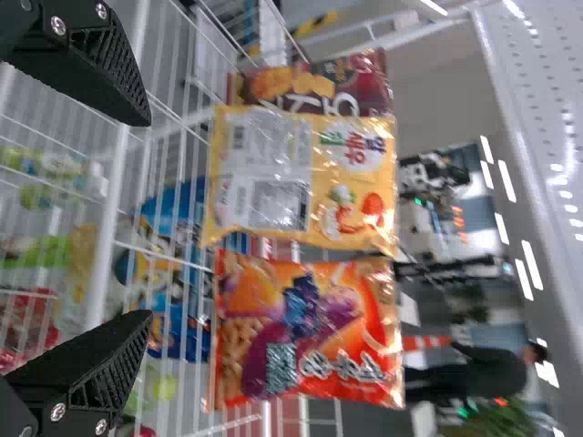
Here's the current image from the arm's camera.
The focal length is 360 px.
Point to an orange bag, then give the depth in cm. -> (304, 332), 38.8 centimetres
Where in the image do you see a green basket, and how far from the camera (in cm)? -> not visible
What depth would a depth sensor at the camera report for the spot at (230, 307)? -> 40.1 centimetres
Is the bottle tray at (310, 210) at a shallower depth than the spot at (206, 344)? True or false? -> not in this picture
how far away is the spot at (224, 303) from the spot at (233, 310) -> 1.4 centimetres
